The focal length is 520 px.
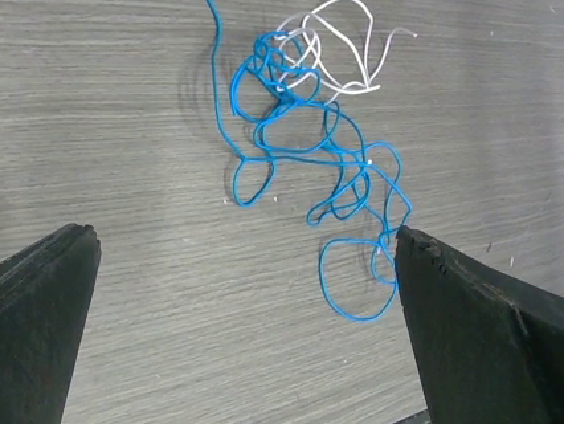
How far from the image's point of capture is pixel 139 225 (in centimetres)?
27.2

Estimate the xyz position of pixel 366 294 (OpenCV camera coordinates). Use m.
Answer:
(0.057, 0.056, 0.366)

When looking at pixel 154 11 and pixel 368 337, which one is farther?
pixel 368 337

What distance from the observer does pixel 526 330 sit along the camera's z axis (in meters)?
0.08

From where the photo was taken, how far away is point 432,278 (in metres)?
0.12

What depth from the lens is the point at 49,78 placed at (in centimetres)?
24.1

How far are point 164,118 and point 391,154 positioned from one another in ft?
0.56

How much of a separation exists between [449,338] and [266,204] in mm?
210

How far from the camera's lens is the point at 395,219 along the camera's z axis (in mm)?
377

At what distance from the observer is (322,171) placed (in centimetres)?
33.7

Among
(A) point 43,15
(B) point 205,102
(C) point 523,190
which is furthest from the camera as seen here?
(C) point 523,190

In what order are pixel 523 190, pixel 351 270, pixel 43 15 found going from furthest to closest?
pixel 523 190
pixel 351 270
pixel 43 15

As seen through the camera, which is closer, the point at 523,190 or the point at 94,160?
the point at 94,160

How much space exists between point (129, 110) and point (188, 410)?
0.17m

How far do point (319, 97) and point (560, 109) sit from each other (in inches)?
11.17

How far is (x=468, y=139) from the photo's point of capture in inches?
16.40

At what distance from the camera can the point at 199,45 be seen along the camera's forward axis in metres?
0.28

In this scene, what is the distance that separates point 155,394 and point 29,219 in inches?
4.57

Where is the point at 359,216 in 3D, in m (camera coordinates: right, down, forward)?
(0.052, 0.003, 0.357)

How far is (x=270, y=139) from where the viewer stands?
0.31 m

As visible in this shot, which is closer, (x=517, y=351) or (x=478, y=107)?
(x=517, y=351)

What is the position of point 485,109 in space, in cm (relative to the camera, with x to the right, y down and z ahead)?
(16.5, -8.4, 42.6)

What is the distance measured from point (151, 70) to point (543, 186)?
375mm
